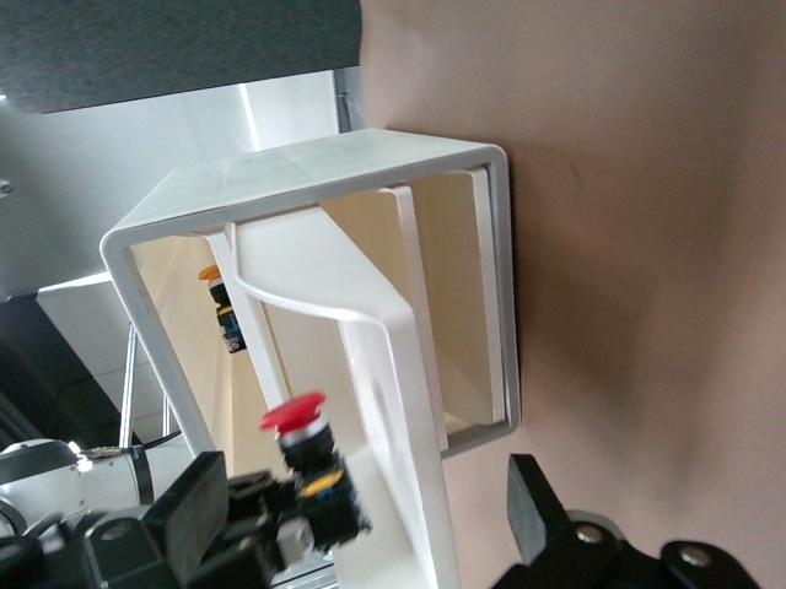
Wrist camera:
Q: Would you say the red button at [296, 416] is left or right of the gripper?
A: The answer is left.
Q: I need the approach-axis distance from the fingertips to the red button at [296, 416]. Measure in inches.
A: Something like 6.1 in.
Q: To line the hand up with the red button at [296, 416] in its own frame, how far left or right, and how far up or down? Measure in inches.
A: Move 2.3 in to the left and 1.2 in down.
